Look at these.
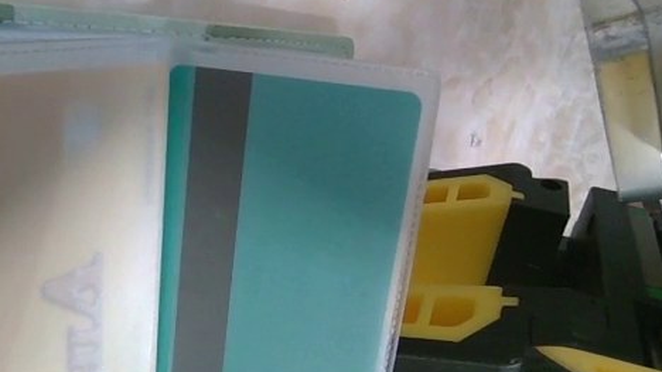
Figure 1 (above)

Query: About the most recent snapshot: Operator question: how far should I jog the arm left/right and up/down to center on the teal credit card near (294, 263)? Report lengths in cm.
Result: 0.8 centimeters right / 0.8 centimeters up.
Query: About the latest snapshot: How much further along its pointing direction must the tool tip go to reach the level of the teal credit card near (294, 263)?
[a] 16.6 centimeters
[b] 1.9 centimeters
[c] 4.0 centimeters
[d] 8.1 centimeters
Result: b
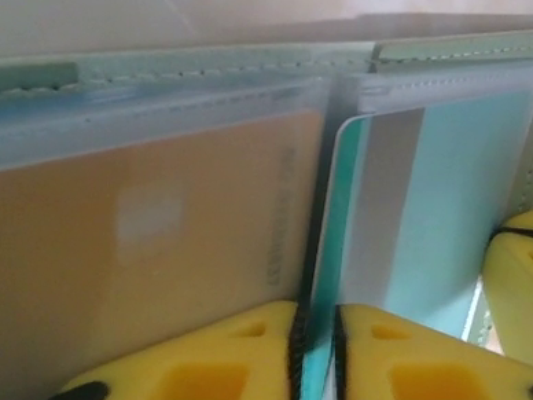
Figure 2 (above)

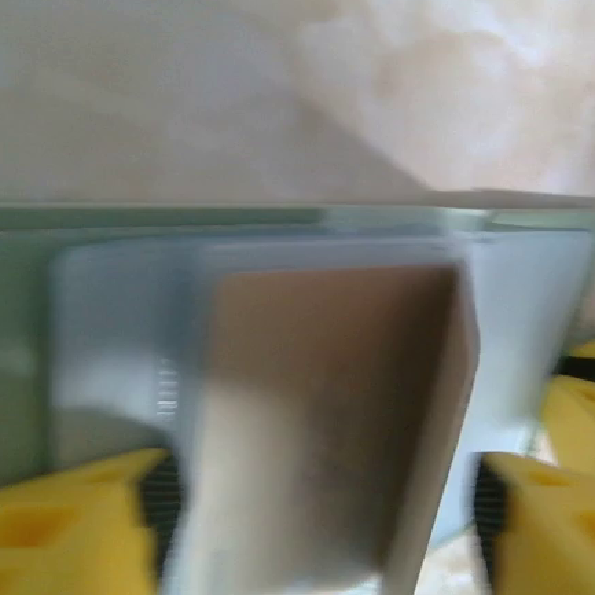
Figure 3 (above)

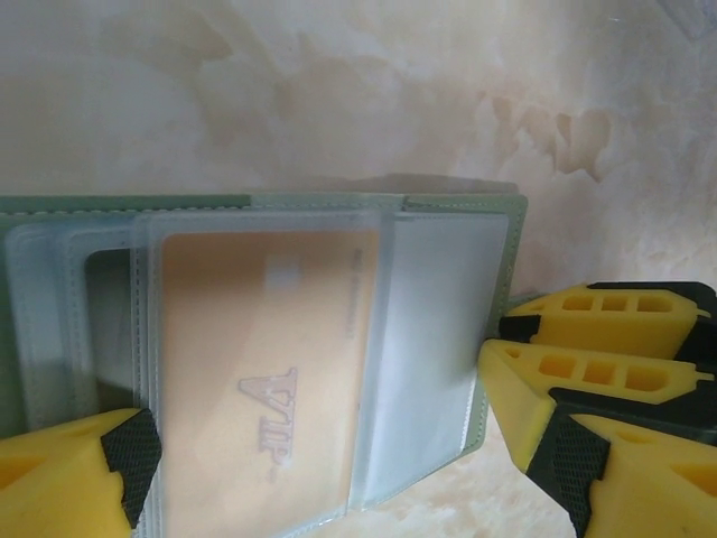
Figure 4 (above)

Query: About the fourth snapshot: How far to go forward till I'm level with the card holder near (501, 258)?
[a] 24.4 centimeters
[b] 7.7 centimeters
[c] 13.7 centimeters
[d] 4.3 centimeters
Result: b
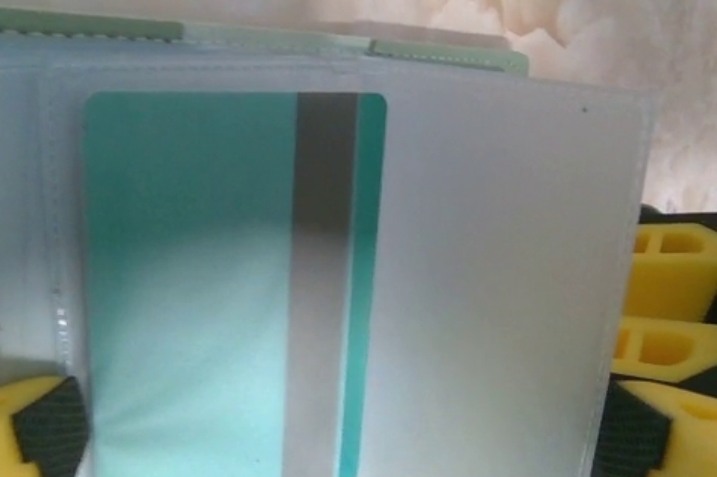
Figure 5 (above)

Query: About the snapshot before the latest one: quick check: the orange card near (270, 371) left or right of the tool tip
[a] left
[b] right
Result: a
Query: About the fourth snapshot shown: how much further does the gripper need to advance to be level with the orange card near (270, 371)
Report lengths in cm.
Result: 2.1 centimeters.
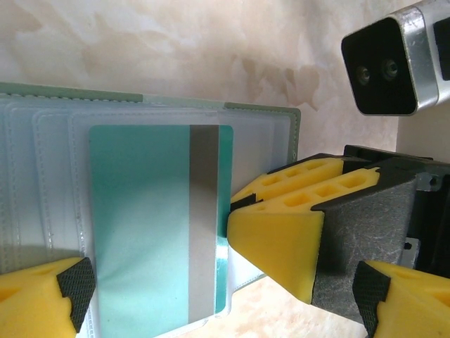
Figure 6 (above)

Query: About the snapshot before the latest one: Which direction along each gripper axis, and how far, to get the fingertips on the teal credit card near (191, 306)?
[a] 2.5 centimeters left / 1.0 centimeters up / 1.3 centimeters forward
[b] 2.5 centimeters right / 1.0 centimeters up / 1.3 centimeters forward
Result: a
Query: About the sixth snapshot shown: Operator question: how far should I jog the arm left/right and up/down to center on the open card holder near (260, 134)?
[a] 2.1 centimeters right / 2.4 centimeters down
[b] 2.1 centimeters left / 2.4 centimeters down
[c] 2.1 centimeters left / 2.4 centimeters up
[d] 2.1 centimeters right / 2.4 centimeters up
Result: d
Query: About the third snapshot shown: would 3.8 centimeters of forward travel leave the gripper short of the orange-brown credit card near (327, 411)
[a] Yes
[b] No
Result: b
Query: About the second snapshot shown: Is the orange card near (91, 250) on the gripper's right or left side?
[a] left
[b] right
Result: a
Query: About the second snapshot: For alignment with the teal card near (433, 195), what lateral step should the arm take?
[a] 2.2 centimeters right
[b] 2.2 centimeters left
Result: a
